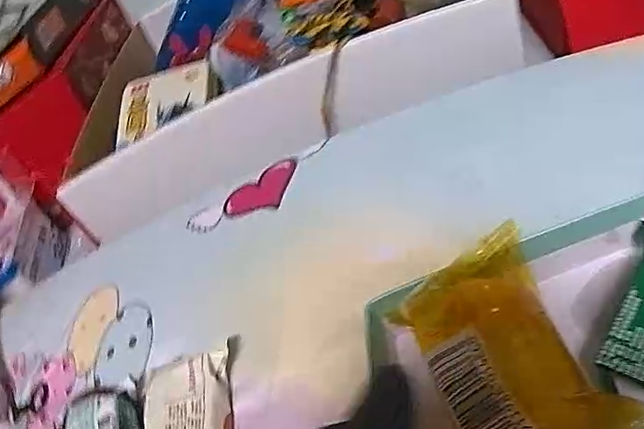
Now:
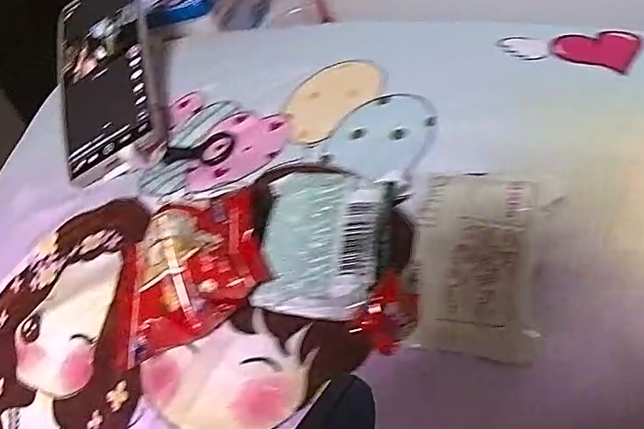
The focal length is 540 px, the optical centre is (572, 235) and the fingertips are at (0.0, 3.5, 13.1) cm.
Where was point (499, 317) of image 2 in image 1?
out of view
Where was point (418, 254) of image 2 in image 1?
out of view
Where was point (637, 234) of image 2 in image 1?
[297, 358]
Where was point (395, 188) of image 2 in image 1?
[128, 393]
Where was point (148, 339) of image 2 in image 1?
out of view
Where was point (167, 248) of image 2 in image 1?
out of view
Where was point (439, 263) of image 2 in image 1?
out of view
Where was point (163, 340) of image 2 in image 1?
out of view
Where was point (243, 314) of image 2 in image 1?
out of view
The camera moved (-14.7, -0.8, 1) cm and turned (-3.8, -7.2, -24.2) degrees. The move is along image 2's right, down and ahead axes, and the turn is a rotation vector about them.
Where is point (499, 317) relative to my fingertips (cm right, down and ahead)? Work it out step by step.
In image 1: out of view, so can't triangulate
Depth by eye ~ 20.9 cm
Right of the camera = (x - centre x) * depth / focal length = (499 - 572) * 20.9 / 540 = -2.8 cm
Down from the camera = (y - centre y) * depth / focal length = (317 - 235) * 20.9 / 540 = 3.2 cm
Offset = (right, down, depth) - fingertips = (-2.8, 3.2, 20.9) - (0.0, 3.5, 13.1) = (-2.8, -0.3, 7.8) cm
Between the fingers? no
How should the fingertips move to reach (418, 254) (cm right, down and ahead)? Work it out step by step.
In image 1: out of view, so can't triangulate
Depth by eye ~ 21.5 cm
Right of the camera ~ -6.3 cm
Down from the camera ~ 0.8 cm
Offset = (right, down, depth) - fingertips = (-6.3, 0.8, 21.5) - (0.0, 3.5, 13.1) = (-6.3, -2.7, 8.4) cm
Between the fingers? no
